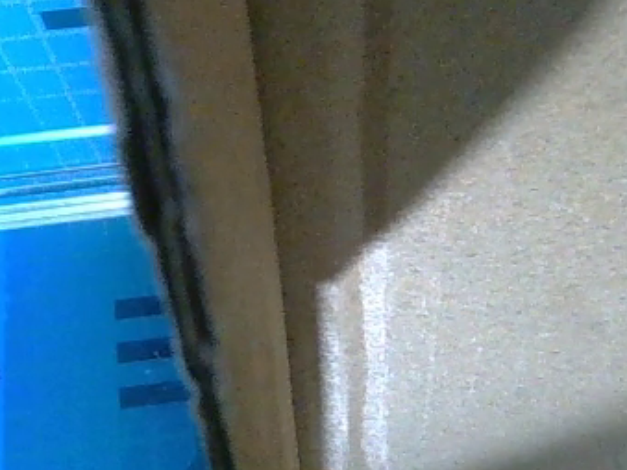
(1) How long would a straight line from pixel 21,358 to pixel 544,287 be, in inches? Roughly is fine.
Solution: 25 inches.
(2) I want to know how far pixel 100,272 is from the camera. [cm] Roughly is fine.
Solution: 71 centimetres.
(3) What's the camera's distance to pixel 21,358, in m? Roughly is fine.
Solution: 0.67 metres.
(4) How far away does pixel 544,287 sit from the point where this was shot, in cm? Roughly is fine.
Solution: 11 centimetres.
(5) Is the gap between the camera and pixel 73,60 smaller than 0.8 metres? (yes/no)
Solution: Yes.
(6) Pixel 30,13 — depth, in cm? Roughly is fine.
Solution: 51 centimetres.
